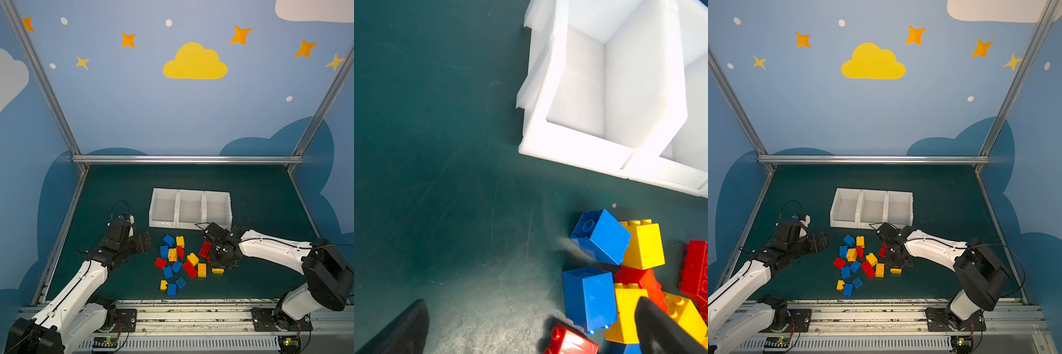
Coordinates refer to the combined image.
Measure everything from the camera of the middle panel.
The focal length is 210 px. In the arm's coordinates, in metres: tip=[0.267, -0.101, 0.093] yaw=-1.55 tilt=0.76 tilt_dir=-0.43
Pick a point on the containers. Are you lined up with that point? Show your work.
Containers: pixel (575, 150)
Spot straight below the gripper: (490, 267)
Error right in the picture ≈ 0.063 m
Error up in the picture ≈ 0.090 m
Picture right, in the arm's axes = (cos(yaw), sin(yaw)) = (cos(-1.55), sin(-1.55)) = (0.021, -1.000)
Picture up, in the arm's axes = (-sin(yaw), cos(yaw)) = (1.000, 0.021)
Move = error right × picture right + error up × picture up = 0.063 × (0.021, -1.000) + 0.090 × (1.000, 0.021) = (0.091, -0.061) m
New position = tip + move = (0.267, -0.101) + (0.091, -0.061) = (0.358, -0.162) m
Length of the move = √(0.091² + (-0.061)²) = 0.110 m
Lined up (within 0.02 m)? 0.110 ≥ 0.02, so no
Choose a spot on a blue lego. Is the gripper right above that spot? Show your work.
Blue lego: pixel (589, 299)
Spot straight below the gripper: (490, 267)
Error right in the picture ≈ 0.076 m
Error up in the picture ≈ -0.024 m
Picture right, in the arm's axes = (cos(yaw), sin(yaw)) = (cos(-1.55), sin(-1.55)) = (0.021, -1.000)
Picture up, in the arm's axes = (-sin(yaw), cos(yaw)) = (1.000, 0.021)
Move = error right × picture right + error up × picture up = 0.076 × (0.021, -1.000) + (-0.024) × (1.000, 0.021) = (-0.022, -0.077) m
New position = tip + move = (0.267, -0.101) + (-0.022, -0.077) = (0.245, -0.178) m
Length of the move = √((-0.022)² + (-0.077)²) = 0.080 m
Lined up (within 0.02 m)? 0.080 ≥ 0.02, so no
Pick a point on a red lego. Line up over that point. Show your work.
Red lego: pixel (571, 340)
Spot straight below the gripper: (490, 267)
Error right in the picture ≈ 0.066 m
Error up in the picture ≈ -0.056 m
Picture right, in the arm's axes = (cos(yaw), sin(yaw)) = (cos(-1.55), sin(-1.55)) = (0.021, -1.000)
Picture up, in the arm's axes = (-sin(yaw), cos(yaw)) = (1.000, 0.021)
Move = error right × picture right + error up × picture up = 0.066 × (0.021, -1.000) + (-0.056) × (1.000, 0.021) = (-0.055, -0.067) m
New position = tip + move = (0.267, -0.101) + (-0.055, -0.067) = (0.212, -0.168) m
Length of the move = √((-0.055)² + (-0.067)²) = 0.087 m
Lined up already (within 0.02 m)? 0.087 ≥ 0.02, so no
